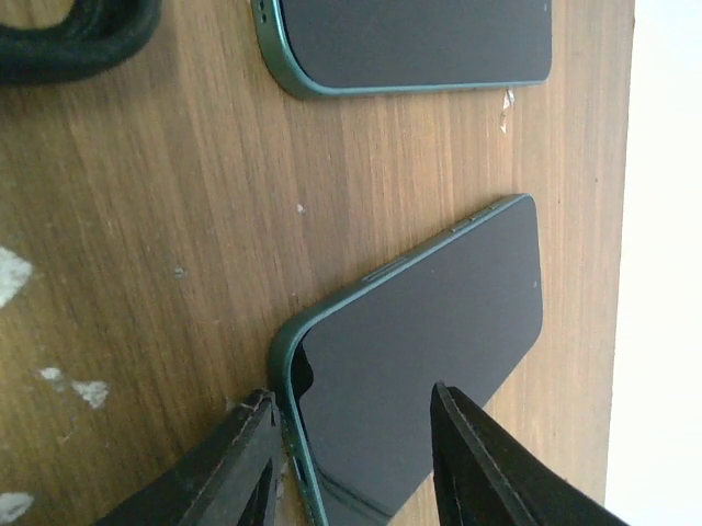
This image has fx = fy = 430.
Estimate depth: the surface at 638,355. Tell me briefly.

The z-distance from the camera to the surface at 638,355 is 44.4 centimetres.

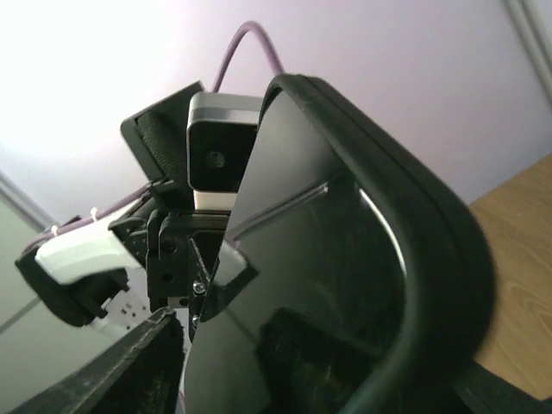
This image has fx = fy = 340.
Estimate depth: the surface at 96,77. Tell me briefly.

The z-distance from the camera to the surface at 96,77 is 65.2 centimetres.

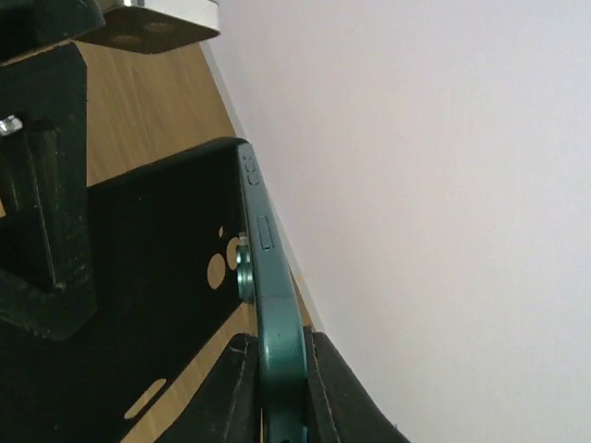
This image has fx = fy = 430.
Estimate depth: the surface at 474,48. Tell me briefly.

The z-distance from the camera to the surface at 474,48 is 41.2 centimetres.

